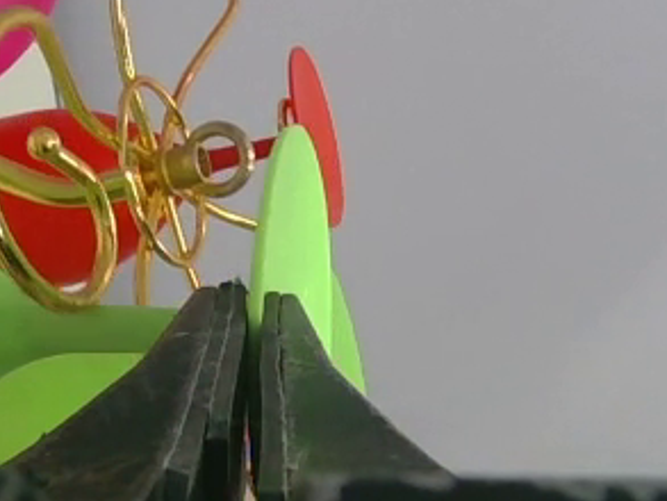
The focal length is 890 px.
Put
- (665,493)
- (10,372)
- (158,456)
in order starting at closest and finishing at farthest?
(665,493)
(158,456)
(10,372)

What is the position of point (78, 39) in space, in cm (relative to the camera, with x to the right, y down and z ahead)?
(-26.9, -22.2, 91.8)

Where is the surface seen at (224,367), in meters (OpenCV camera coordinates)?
(-0.013, 0.014, 0.106)

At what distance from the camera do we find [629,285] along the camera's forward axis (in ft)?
2.758

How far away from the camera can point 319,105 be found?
37.5 centimetres

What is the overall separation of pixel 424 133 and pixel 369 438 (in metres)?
0.785

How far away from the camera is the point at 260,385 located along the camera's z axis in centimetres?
10.3

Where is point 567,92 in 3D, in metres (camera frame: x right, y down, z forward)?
(0.217, -0.147, 0.832)

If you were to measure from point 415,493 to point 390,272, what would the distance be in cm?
83.9

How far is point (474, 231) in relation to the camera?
85.6 centimetres

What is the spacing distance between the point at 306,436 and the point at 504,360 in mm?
799

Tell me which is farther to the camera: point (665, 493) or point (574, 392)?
point (574, 392)

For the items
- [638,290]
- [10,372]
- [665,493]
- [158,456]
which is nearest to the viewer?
[665,493]

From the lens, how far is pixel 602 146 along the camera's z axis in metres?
0.832

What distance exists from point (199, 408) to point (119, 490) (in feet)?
0.076

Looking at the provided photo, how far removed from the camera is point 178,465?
0.079m

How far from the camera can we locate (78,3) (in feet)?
3.007

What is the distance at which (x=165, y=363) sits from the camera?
0.107 meters

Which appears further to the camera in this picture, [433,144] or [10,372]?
[433,144]

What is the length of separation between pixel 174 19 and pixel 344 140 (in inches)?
8.63

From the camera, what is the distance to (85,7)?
91.5cm

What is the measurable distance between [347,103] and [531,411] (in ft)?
1.127

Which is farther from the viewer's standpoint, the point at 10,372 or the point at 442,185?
the point at 442,185
